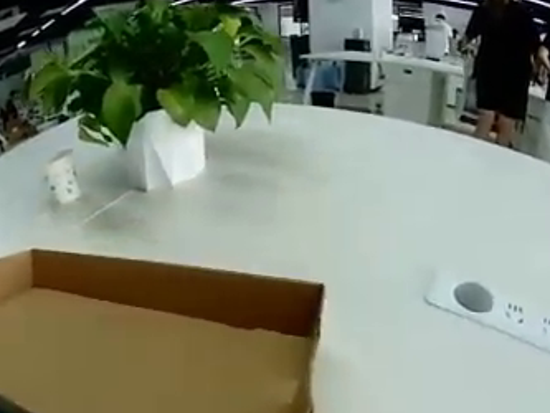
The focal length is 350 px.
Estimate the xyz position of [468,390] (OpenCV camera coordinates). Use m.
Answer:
(0.144, 0.126, 0.201)

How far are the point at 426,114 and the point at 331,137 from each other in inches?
94.62

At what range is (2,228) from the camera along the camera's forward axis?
0.497m

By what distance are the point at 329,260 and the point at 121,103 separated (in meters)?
0.286

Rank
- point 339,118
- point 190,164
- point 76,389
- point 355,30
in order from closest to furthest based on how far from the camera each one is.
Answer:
1. point 76,389
2. point 190,164
3. point 339,118
4. point 355,30

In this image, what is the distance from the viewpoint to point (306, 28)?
514.9 cm

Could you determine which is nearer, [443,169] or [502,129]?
[443,169]

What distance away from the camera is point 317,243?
0.371 m

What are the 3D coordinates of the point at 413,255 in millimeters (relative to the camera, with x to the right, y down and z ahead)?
(146, 46, 345)

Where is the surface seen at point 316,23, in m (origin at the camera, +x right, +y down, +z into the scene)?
(0.632, -2.899, 4.917)

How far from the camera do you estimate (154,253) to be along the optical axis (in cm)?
37.5

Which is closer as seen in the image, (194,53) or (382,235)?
(382,235)

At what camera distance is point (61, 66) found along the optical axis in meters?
0.417

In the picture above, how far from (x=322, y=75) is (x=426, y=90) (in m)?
1.720

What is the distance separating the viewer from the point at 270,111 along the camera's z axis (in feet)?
1.533

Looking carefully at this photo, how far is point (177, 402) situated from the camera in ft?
0.508

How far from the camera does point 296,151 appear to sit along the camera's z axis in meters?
0.631

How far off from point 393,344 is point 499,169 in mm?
506

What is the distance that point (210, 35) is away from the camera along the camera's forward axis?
0.386m

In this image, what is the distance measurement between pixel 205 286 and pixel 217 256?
109 mm

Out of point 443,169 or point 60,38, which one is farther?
point 60,38

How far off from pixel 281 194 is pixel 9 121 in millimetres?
5647

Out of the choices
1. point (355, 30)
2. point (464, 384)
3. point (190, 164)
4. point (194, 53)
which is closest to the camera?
point (464, 384)
